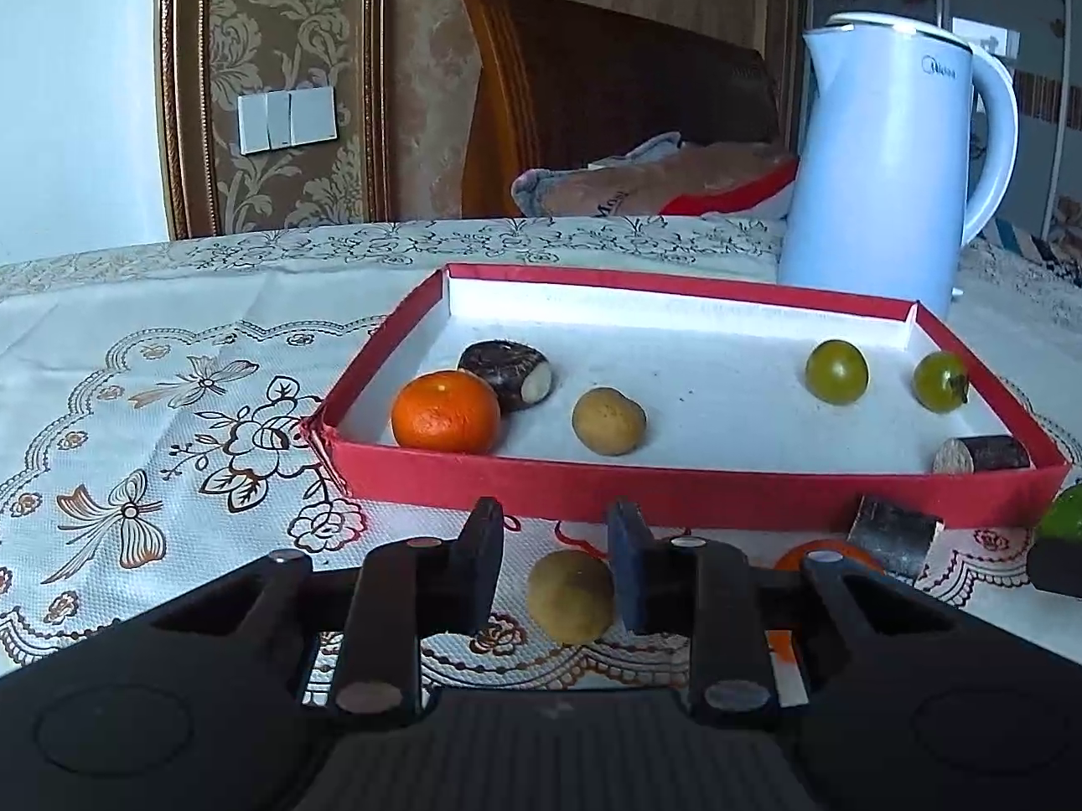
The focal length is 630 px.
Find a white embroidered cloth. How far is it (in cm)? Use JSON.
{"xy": [97, 446], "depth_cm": 25.0}
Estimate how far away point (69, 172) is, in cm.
64.9
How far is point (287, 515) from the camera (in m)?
0.225
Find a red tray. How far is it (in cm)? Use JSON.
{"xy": [744, 449], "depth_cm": 27.7}
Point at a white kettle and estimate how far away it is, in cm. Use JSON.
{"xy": [884, 219], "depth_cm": 39.9}
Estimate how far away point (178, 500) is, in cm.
22.3
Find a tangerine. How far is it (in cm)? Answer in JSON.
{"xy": [442, 411], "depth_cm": 24.4}
